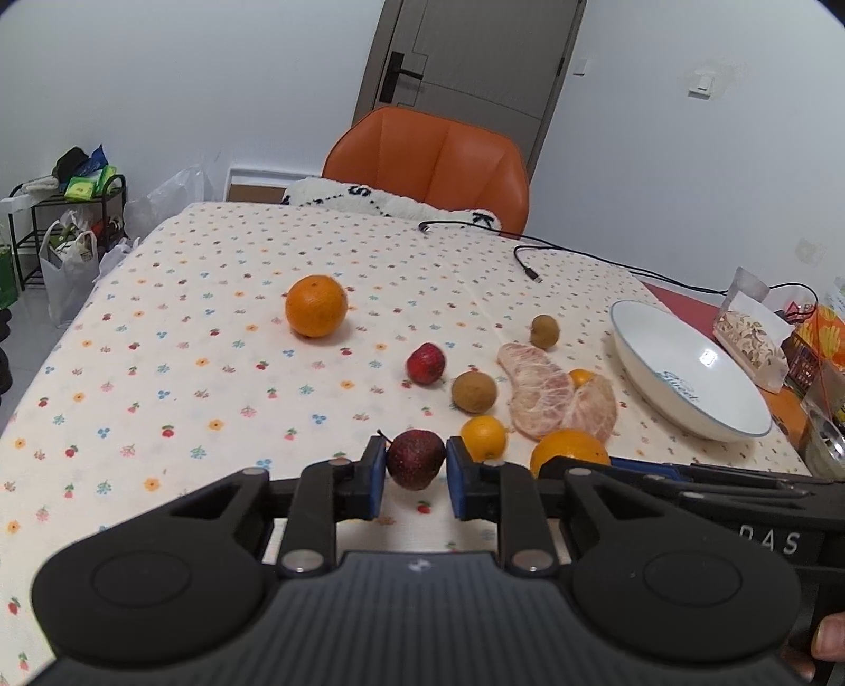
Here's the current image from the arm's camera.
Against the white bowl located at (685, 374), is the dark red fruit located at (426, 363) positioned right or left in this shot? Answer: left
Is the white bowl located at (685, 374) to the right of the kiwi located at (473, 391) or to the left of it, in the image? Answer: right
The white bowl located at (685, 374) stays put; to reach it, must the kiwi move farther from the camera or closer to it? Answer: farther
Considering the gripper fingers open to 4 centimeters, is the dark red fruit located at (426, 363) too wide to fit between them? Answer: no
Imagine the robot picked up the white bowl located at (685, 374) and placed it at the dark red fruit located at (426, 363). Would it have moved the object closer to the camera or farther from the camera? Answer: closer
